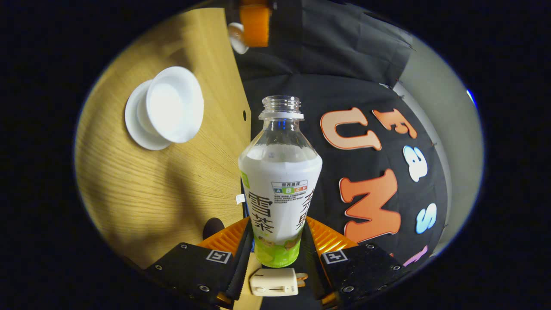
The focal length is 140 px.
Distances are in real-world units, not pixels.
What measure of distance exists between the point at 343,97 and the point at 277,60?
1.613 feet

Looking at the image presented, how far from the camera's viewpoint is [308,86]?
683 millimetres

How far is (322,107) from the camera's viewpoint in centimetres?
65.8

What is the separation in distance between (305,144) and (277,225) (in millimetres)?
74

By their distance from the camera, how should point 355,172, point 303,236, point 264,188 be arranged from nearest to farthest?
1. point 264,188
2. point 303,236
3. point 355,172

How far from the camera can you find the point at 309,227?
0.12 m

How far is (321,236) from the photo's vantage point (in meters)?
0.10

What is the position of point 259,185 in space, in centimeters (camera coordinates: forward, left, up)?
(8.3, 1.0, -1.9)

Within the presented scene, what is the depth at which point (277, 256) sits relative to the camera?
11.8 centimetres

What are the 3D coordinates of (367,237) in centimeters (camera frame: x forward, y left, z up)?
(36.2, -35.4, -35.1)

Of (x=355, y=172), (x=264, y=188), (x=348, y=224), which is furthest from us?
(x=355, y=172)

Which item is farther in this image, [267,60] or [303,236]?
[267,60]

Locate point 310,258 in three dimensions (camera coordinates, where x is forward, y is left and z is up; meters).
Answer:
(0.074, -0.025, -0.083)

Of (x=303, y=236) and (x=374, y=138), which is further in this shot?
(x=374, y=138)

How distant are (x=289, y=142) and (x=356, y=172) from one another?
526 mm

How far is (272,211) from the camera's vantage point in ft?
0.30

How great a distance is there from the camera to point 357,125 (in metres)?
0.59

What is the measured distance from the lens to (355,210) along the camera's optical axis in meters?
0.43

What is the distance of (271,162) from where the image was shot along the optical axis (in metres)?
0.08

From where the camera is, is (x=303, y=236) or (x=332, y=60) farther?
(x=332, y=60)

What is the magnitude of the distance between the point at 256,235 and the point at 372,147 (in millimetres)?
640

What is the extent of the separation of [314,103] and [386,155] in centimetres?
48.3

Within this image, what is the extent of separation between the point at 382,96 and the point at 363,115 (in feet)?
1.14
